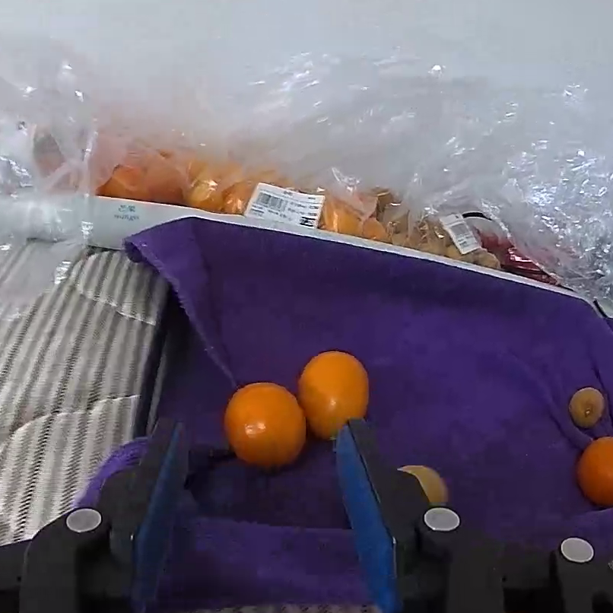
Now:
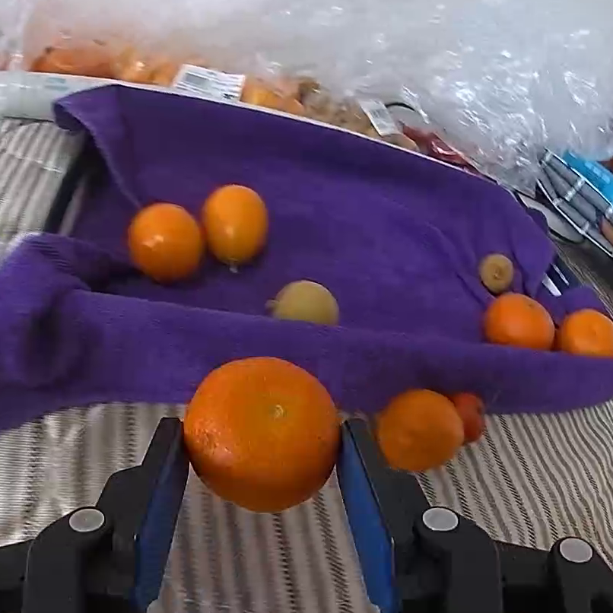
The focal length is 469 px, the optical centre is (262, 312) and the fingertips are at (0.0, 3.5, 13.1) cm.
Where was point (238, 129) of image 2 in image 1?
[324, 267]
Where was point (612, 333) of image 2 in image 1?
out of view
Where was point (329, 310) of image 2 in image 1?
[440, 499]
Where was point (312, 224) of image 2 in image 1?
[405, 372]
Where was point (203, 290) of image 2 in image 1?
[307, 473]
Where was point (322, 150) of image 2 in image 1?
[409, 282]
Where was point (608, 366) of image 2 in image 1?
out of view
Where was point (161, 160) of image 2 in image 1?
[248, 310]
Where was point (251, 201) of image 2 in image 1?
[351, 368]
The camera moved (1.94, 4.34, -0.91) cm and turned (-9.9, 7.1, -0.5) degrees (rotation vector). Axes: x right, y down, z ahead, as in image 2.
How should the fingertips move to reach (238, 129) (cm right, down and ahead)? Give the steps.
Same point in image 1: (324, 267)
Lens distortion: too large to triangulate
Estimated depth: about 29.7 cm
Right of the camera: about -1.6 cm
Down from the camera: about -12.2 cm
Offset = (right, down, depth) - fingertips = (-1.6, -12.2, 29.7) - (0.0, 3.5, 13.1) = (-1.6, -15.7, 16.6) cm
Between the fingers? no
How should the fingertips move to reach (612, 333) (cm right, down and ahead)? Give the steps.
Same point in image 1: out of view, so can't triangulate
Estimated depth: about 22.3 cm
Right of the camera: about 21.0 cm
Down from the camera: about 1.3 cm
Offset = (right, down, depth) - fingertips = (21.0, 1.3, 22.3) - (0.0, 3.5, 13.1) = (21.0, -2.2, 9.2) cm
Between the fingers? no
